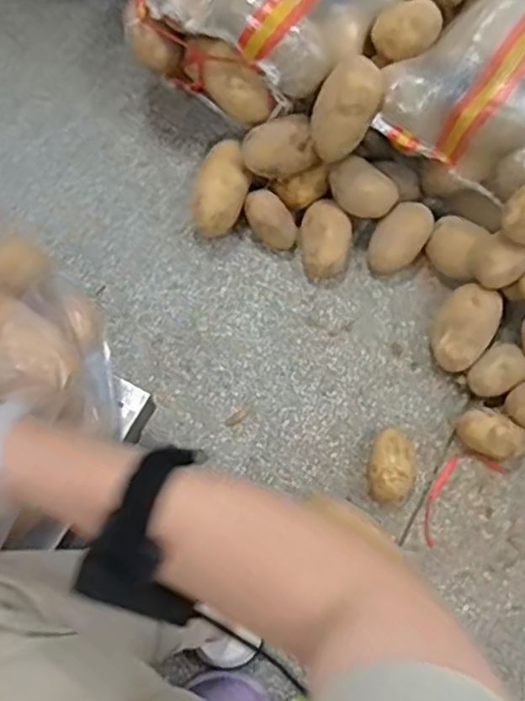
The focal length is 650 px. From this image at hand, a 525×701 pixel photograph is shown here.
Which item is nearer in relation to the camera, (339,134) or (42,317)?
(42,317)

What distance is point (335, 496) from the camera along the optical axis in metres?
0.78

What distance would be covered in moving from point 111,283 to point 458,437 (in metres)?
0.49

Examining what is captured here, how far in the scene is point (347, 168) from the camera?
82.8cm

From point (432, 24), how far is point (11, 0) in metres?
0.64

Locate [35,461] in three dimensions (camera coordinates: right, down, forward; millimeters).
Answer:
(-110, 54, 317)

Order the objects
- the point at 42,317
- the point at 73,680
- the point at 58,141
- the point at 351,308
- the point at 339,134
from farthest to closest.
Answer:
the point at 58,141 → the point at 351,308 → the point at 339,134 → the point at 42,317 → the point at 73,680

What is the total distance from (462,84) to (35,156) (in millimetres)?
578

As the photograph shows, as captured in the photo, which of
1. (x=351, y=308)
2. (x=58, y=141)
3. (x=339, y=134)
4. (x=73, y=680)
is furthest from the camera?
(x=58, y=141)

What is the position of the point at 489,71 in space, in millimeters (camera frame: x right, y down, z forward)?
(253, -309, 750)

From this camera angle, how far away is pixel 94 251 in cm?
88.6

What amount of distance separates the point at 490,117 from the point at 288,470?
0.47 m

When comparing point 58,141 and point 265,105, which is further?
point 58,141

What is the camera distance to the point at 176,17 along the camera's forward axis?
790mm

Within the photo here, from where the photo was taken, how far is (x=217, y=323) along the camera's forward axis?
0.85 meters

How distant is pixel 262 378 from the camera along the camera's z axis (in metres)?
0.83

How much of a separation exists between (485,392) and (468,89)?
0.35m

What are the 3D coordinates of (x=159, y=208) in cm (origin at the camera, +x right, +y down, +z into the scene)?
(-14.0, -19.2, 91.1)

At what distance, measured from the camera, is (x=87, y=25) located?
1014 mm

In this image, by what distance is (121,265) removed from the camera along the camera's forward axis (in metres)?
0.88

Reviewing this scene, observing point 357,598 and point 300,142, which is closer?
point 357,598

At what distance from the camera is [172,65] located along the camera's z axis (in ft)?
2.90

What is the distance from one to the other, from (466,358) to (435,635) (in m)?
0.57
